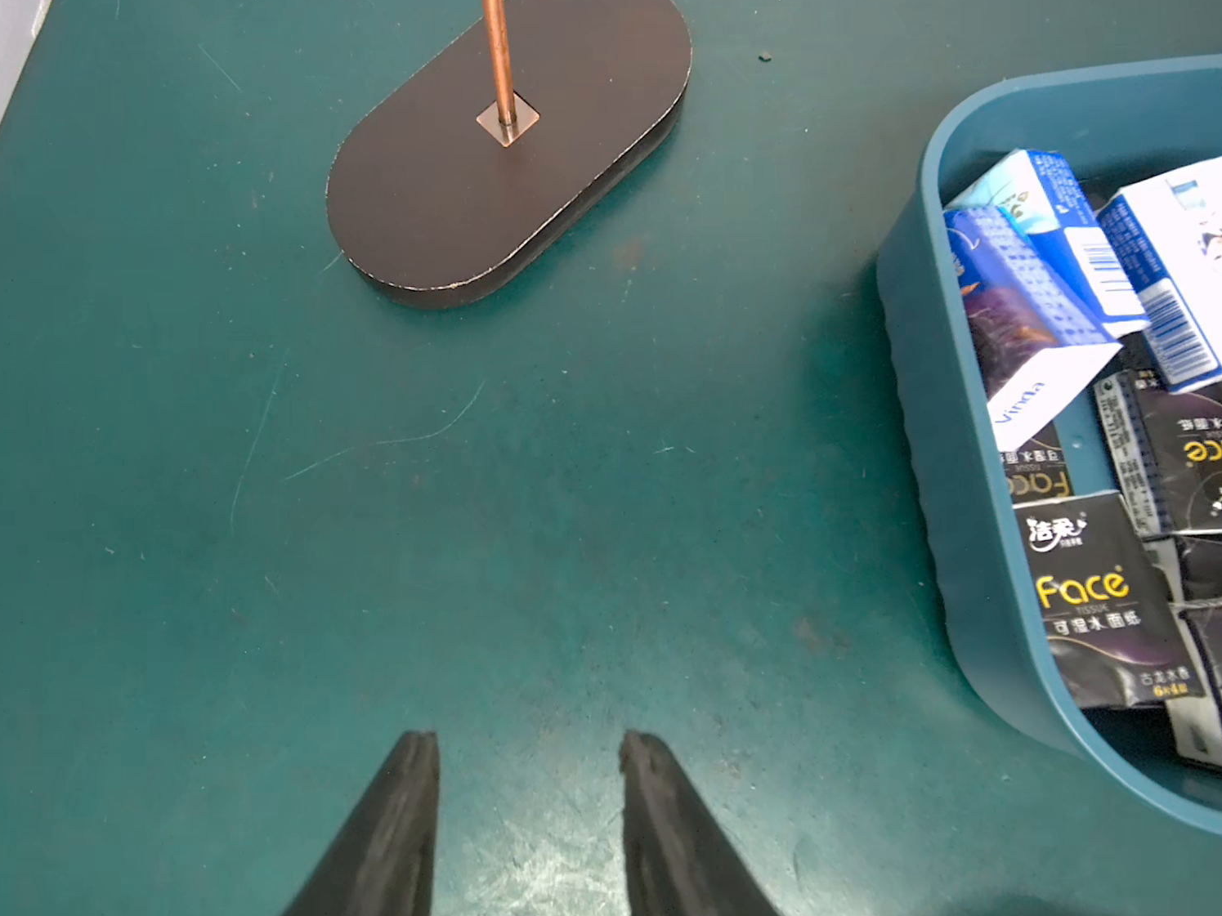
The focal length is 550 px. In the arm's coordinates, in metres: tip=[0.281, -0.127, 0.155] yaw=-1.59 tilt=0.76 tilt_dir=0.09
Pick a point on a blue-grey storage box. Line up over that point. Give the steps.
Blue-grey storage box: at (1130, 119)
Spot straight below the gripper: (566, 688)
Error right in the picture ≈ 0.231 m
Error up in the picture ≈ 0.203 m
Picture right, in the arm's axes = (cos(yaw), sin(yaw)) = (cos(-1.59), sin(-1.59)) = (-0.019, -1.000)
Picture up, in the arm's axes = (-sin(yaw), cos(yaw)) = (1.000, -0.019)
Move = error right × picture right + error up × picture up = 0.231 × (-0.019, -1.000) + 0.203 × (1.000, -0.019) = (0.199, -0.235) m
New position = tip + move = (0.281, -0.127) + (0.199, -0.235) = (0.480, -0.362) m
Length of the move = √(0.199² + (-0.235)²) = 0.308 m
Lined up before the move (within 0.02 m)? 0.308 ≥ 0.02, so no
